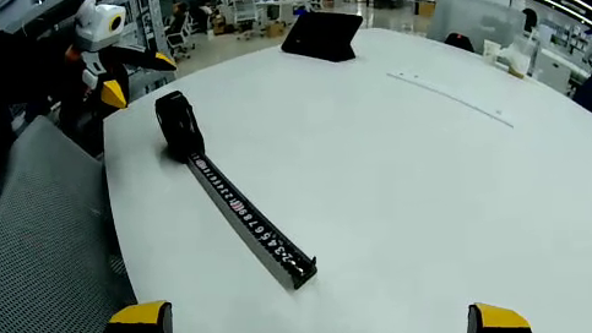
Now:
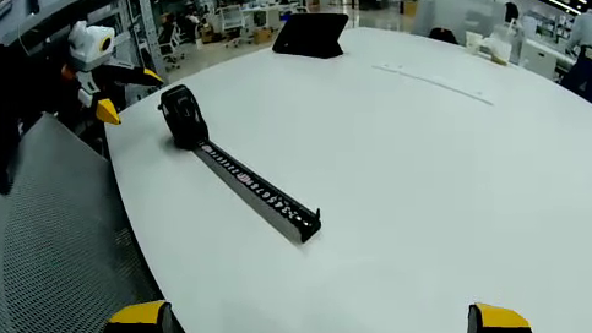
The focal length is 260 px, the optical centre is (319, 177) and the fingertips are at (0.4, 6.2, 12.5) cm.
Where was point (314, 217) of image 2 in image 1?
[310, 263]
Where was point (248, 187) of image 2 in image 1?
[240, 218]
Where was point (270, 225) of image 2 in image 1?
[262, 265]
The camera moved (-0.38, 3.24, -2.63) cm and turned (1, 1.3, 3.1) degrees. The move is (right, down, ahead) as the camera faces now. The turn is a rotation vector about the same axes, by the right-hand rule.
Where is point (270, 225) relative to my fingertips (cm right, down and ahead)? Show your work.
Match in image 1: (262, 265)
Lens distortion: small
Without the rotation = (262, 265) rotated by (-1, -1.3, -3.1) degrees = (260, 274)
Parallax in y = 274 - 225 = 49 px
Pixels from centre = 274 - 177 = 97 px
Depth = (focal length * move down - pixels from centre * move ahead) / parallax = (260 * 3.24 - 97 * (-2.63)) / 49 = (842.4 - (-255.11)) / 49 = 1097.51 / 49 = 22.4 cm
Right of the camera ~ -4.4 cm
Down from the camera ~ 4.3 cm
From the fingertips = (right, down, depth) - fingertips = (-4.4, 4.3, 22.4) - (0.4, 6.2, 12.5) = (-4.8, -1.9, 9.9) cm
Would the fingertips close on that exact spot? no
